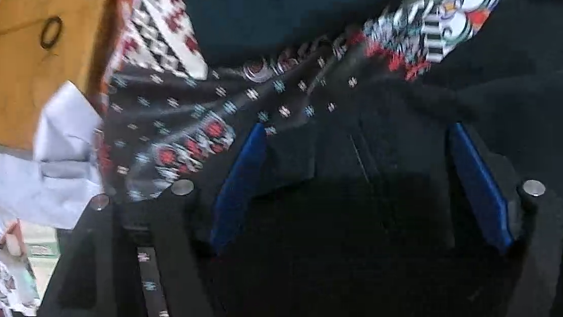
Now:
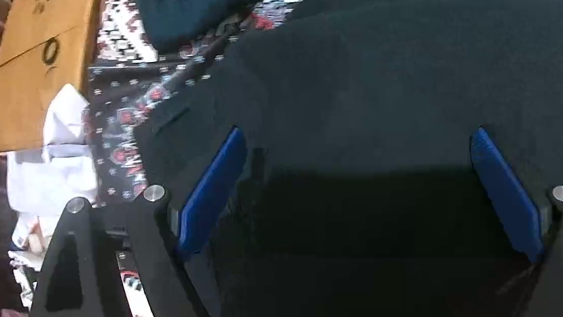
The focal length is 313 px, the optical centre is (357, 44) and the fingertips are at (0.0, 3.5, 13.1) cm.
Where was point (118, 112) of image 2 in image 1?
[154, 148]
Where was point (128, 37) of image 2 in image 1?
[168, 37]
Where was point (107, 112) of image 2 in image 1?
[136, 145]
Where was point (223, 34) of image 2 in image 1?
[309, 55]
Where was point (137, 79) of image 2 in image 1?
[178, 98]
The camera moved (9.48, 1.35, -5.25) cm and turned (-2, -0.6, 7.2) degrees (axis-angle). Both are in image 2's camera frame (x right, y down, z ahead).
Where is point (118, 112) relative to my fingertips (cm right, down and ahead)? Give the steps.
Same point in image 1: (154, 148)
Lens distortion: too large to triangulate
Depth ≈ 21.0 cm
Right of the camera ≈ -20.9 cm
Down from the camera ≈ 5.9 cm
From the fingertips = (right, down, depth) - fingertips = (-20.9, 5.9, 21.0) - (0.0, 3.5, 13.1) = (-20.9, 2.4, 7.9) cm
Between the fingers? no
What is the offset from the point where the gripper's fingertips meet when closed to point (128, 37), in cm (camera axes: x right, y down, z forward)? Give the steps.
Same point in image 1: (168, 37)
Lens distortion: too large to triangulate
Depth ≈ 25.2 cm
Right of the camera ≈ -22.9 cm
Down from the camera ≈ -0.7 cm
From the fingertips = (right, down, depth) - fingertips = (-22.9, -0.7, 25.2) - (0.0, 3.5, 13.1) = (-22.9, -4.2, 12.1) cm
Between the fingers? no
